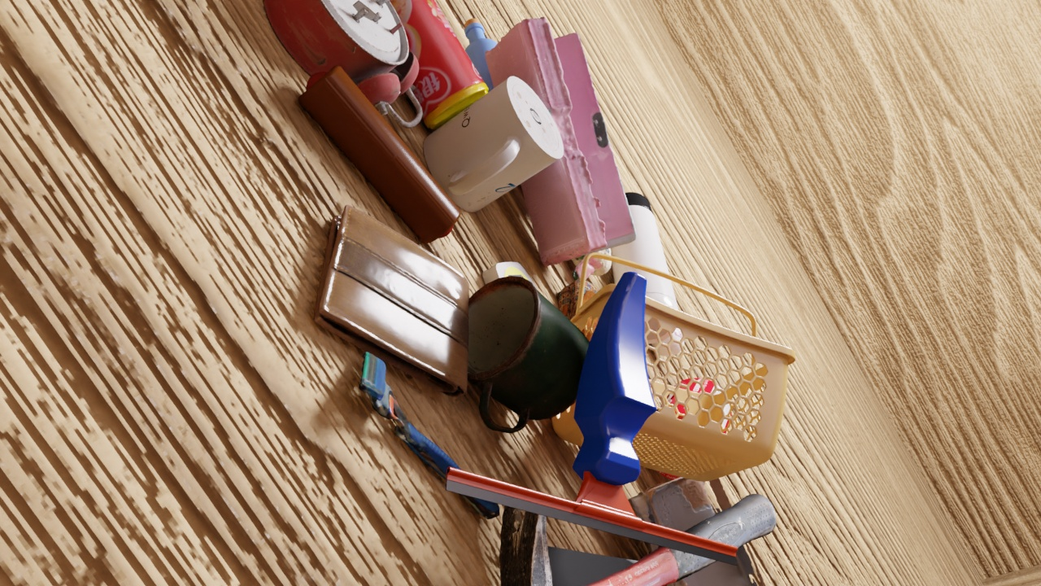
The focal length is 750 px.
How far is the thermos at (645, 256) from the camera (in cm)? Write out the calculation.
Edges: (632, 192), (662, 305)
Physical span parallel to the image plane ≈ 14.8 cm
Span in the image = √((662 − 632)² + (305 − 192)²) = 117 px
Depth = focal length × physical span / span in the image = 750 × 14.8 / 117 = 94.9 cm
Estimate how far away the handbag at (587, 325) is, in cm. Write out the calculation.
Edges: (594, 292), (564, 440)
Physical span parallel to the image plane ≈ 14.6 cm
Span in the image = √((594 − 564)² + (440 − 292)²) = 151 px
Depth = focal length × physical span / span in the image = 750 × 14.6 / 151 = 72.5 cm
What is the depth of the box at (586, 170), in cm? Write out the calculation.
Edges: (523, 20), (589, 251)
Physical span parallel to the image plane ≈ 24.4 cm
Span in the image = √((589 − 523)² + (251 − 20)²) = 240 px
Depth = focal length × physical span / span in the image = 750 × 24.4 / 240 = 76.2 cm
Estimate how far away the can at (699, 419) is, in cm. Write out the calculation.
Edges: (696, 375), (696, 479)
Physical span parallel to the image plane ≈ 11.2 cm
Span in the image = 479 − 375 = 104 px
Depth = focal length × physical span / span in the image = 750 × 11.2 / 104 = 80.8 cm
